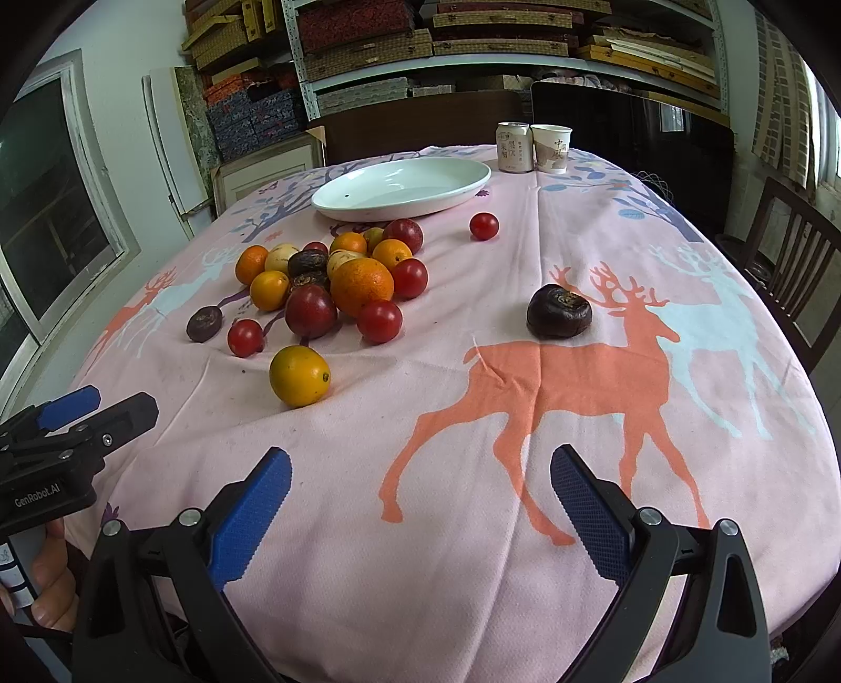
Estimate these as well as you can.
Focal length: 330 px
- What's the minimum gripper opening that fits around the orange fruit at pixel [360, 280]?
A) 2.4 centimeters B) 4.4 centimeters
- B)
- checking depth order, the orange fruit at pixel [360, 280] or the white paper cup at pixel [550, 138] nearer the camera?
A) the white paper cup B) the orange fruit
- B)
